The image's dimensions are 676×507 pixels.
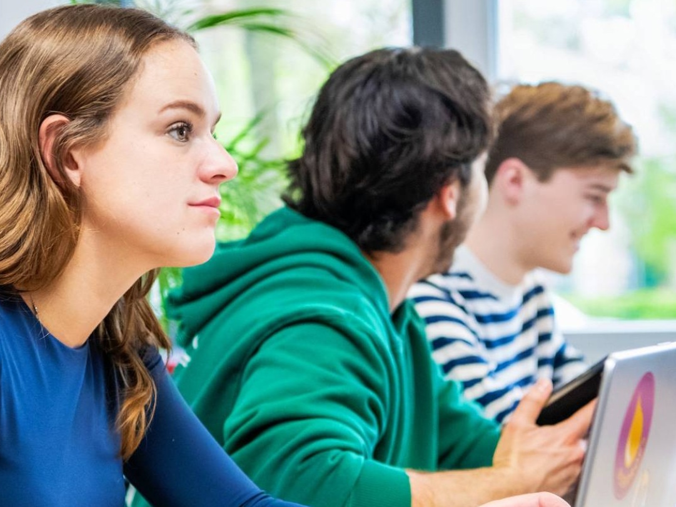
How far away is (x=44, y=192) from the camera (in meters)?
0.99

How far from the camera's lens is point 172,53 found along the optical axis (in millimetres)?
1044

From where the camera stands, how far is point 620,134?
230 cm

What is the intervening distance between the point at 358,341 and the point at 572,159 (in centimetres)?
106

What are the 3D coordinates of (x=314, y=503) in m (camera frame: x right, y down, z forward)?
(-0.03, 0.27, 1.24)

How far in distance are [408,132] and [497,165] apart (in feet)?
2.29

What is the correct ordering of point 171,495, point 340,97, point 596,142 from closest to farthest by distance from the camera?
point 171,495, point 340,97, point 596,142

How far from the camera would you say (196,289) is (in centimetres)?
154

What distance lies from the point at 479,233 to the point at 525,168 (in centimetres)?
16

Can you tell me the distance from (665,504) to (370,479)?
30 centimetres

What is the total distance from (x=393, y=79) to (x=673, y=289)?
1.63 m

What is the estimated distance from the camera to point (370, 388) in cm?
138

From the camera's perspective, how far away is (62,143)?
39.2 inches

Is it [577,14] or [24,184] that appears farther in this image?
[577,14]

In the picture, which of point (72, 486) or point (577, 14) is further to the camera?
point (577, 14)

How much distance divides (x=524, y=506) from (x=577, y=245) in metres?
1.26

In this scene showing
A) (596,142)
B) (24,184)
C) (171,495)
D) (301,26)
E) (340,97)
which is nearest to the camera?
(24,184)

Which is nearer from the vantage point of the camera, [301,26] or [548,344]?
[548,344]

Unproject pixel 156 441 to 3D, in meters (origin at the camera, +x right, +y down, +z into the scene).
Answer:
(-0.19, 0.20, 1.19)

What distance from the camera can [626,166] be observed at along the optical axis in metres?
2.31

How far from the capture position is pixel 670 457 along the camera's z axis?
1133 millimetres

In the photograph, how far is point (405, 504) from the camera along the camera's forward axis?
1243 mm

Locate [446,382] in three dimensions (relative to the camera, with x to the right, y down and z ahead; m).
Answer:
(0.16, 0.19, 1.74)
